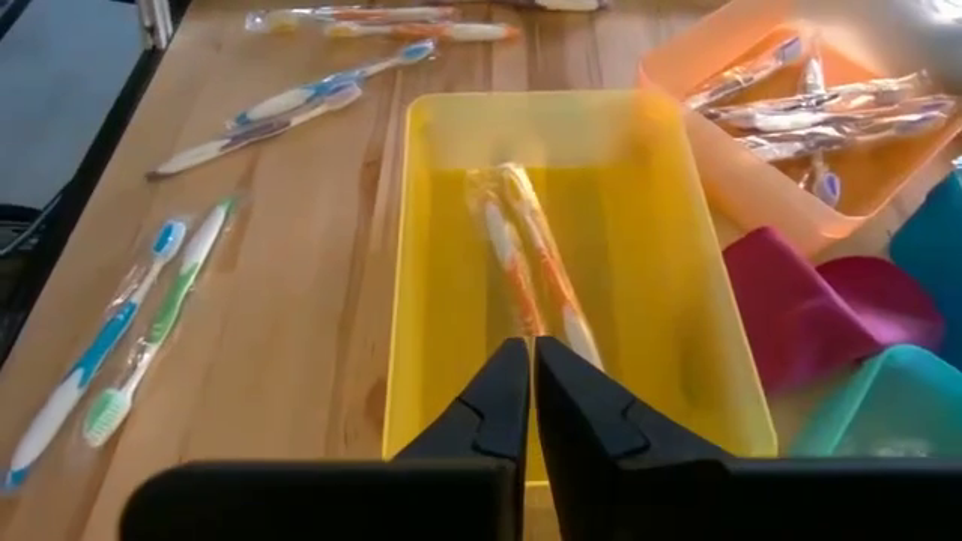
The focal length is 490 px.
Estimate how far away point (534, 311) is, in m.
0.32
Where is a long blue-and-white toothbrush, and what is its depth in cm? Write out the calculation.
Pixel: (298, 96)
Edge pixels: (227, 125), (435, 44)
Size in the image = √((435 - 227)² + (125 - 44)²) = 223 px
Actual size ≈ 19.8 cm
Distance = focal length · actual size / size in the image = 490 · 19.8 / 223 = 43.5 cm
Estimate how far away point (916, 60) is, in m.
0.41
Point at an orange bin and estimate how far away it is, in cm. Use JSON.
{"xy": [756, 194], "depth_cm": 32.5}
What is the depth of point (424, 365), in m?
0.31
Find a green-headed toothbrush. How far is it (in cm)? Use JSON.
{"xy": [108, 412], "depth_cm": 28.6}
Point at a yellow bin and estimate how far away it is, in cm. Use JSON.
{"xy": [595, 142], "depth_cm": 37.0}
